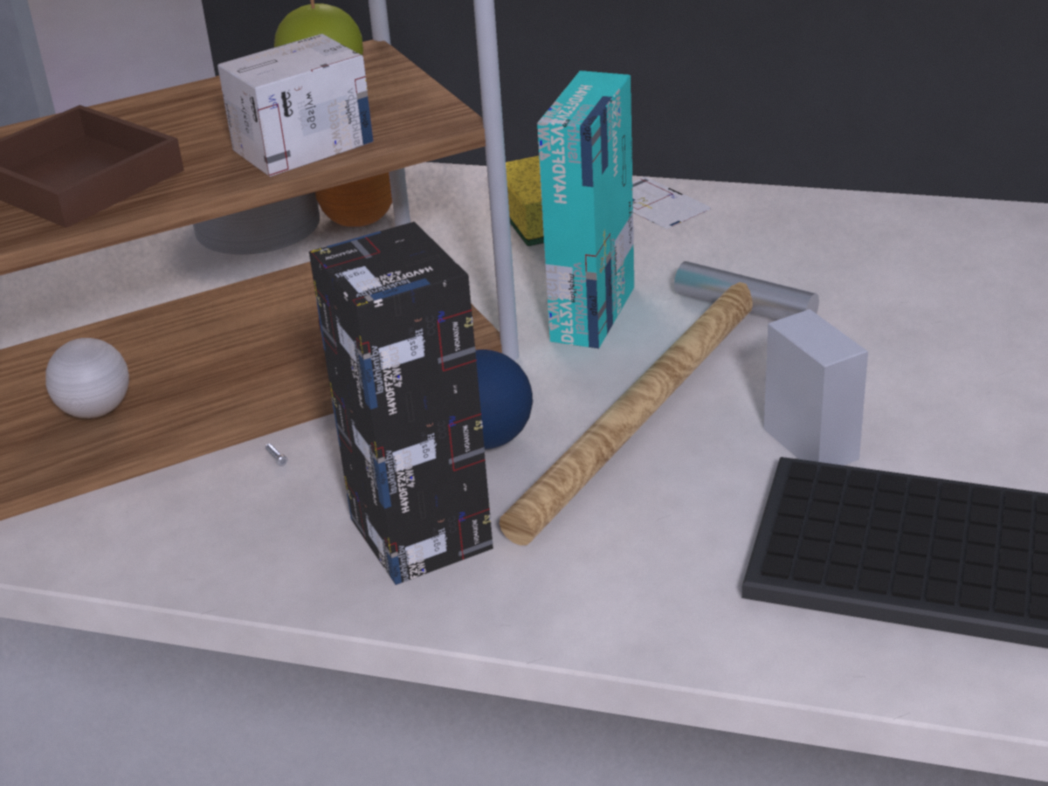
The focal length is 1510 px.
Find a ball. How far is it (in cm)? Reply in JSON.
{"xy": [86, 377], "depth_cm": 103.9}
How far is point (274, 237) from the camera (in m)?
1.289
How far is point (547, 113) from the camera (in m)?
1.057
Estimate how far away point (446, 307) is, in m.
0.842
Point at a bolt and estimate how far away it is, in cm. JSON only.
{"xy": [277, 455], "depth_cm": 103.6}
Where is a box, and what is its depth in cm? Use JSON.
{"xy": [405, 397], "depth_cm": 85.9}
